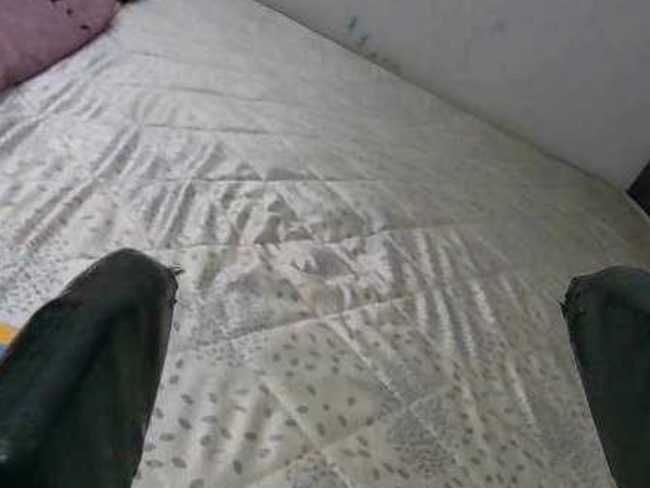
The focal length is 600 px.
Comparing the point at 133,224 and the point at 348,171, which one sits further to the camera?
the point at 348,171

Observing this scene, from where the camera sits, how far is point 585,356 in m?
0.097

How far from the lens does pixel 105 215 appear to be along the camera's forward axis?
17.53 inches

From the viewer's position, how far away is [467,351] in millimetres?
531

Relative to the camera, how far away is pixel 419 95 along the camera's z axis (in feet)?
4.381

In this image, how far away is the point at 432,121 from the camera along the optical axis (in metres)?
1.191

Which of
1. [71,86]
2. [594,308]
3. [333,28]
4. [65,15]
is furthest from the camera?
[333,28]

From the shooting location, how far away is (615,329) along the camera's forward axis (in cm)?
8.6

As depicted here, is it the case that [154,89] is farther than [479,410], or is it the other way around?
[154,89]

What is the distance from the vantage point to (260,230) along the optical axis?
21.05 inches

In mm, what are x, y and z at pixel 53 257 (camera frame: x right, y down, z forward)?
(-175, 9, 384)

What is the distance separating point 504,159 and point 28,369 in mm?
1245

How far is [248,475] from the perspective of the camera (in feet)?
1.046

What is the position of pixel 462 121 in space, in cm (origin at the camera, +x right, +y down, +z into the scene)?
(30.6, -27.1, 132.8)

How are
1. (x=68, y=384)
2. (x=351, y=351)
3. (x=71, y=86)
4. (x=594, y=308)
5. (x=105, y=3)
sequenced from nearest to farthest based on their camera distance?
(x=68, y=384) < (x=594, y=308) < (x=351, y=351) < (x=71, y=86) < (x=105, y=3)

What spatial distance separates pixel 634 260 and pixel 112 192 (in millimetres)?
964

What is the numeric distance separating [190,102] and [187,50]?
0.586 ft

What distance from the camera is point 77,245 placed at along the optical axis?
1.323ft

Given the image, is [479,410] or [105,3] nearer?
[479,410]

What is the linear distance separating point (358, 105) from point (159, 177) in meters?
0.564

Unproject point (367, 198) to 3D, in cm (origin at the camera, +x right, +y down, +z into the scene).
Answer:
(5.2, -5.4, 71.2)

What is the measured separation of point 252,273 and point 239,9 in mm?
858

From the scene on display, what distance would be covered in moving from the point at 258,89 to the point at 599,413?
31.57 inches
